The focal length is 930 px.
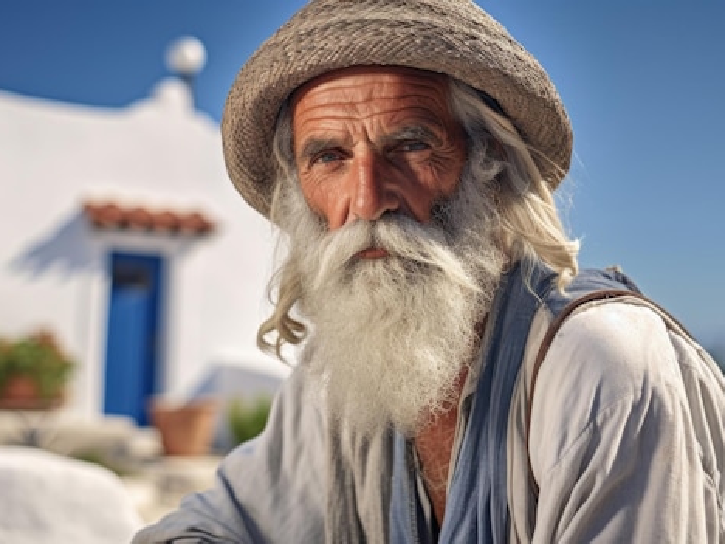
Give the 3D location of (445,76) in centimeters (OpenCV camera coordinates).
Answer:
(15, -35, 165)

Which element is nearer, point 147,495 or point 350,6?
point 350,6

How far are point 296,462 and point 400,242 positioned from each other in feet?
2.02

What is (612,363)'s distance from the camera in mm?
1349

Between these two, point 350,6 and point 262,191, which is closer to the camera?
point 350,6

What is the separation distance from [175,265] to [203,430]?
277 centimetres

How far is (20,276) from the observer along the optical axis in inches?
429

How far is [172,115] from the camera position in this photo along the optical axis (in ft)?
39.9

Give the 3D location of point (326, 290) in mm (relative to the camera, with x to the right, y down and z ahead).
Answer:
(-66, 34, 1712)

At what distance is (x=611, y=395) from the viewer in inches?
52.4

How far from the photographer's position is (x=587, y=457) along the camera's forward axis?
52.5 inches

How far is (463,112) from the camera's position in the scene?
1658mm

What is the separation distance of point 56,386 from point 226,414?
6.21ft

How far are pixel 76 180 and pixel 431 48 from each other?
10.4 meters

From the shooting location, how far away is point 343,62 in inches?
63.2

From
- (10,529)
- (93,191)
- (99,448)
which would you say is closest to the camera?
(10,529)

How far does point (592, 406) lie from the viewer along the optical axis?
1.33m

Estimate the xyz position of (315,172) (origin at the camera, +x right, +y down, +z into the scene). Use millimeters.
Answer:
(-87, -184, 1736)

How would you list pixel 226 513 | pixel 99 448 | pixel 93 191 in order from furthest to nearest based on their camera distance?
pixel 93 191
pixel 99 448
pixel 226 513

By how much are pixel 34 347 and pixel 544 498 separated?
971cm

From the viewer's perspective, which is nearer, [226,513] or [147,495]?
[226,513]

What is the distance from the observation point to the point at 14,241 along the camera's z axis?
10.9 m

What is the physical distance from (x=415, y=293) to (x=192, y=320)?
34.3ft
